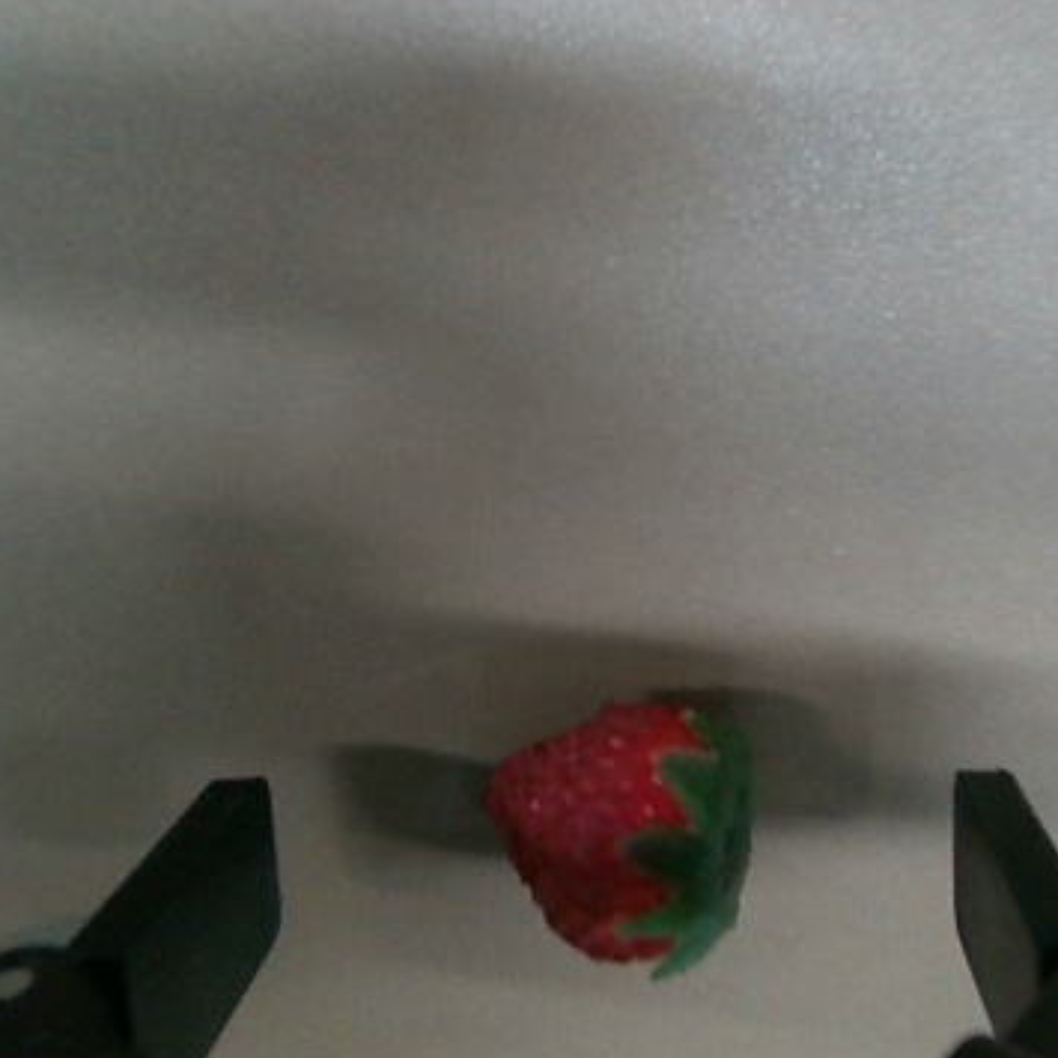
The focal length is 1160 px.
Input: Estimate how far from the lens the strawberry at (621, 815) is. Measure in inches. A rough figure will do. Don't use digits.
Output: Six inches
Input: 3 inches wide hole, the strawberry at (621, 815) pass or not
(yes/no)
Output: Yes
